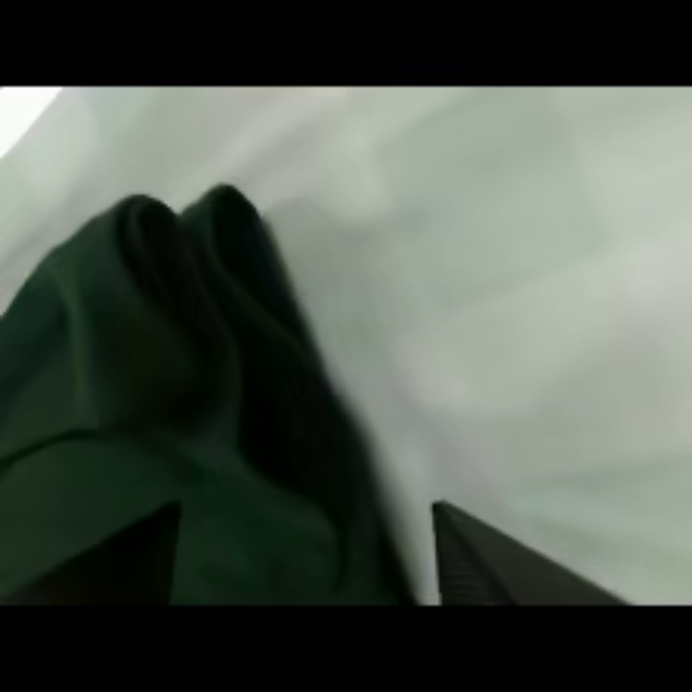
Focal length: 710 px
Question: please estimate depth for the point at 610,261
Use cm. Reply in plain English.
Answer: From the lens, the point at 610,261 is about 13.8 cm away.

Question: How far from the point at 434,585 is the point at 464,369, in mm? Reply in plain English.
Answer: As the crow flies, the point at 464,369 to the point at 434,585 is 66 mm.

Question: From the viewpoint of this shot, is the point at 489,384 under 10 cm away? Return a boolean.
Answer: False

